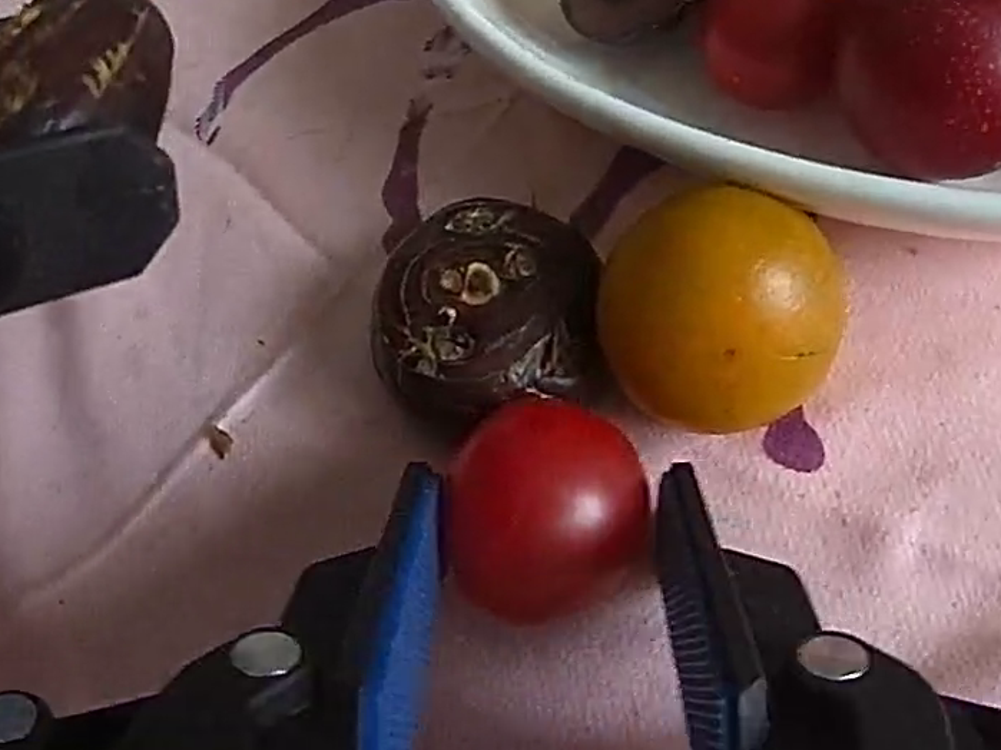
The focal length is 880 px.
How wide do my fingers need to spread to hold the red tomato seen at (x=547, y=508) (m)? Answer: 0.028 m
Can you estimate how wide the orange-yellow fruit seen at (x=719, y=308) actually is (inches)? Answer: 1.4 in
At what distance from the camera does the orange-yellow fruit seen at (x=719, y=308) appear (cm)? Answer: 11.7 cm
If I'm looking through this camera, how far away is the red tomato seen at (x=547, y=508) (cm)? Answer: 11.2 cm
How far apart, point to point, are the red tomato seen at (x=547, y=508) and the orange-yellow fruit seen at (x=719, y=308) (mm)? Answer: 35 mm
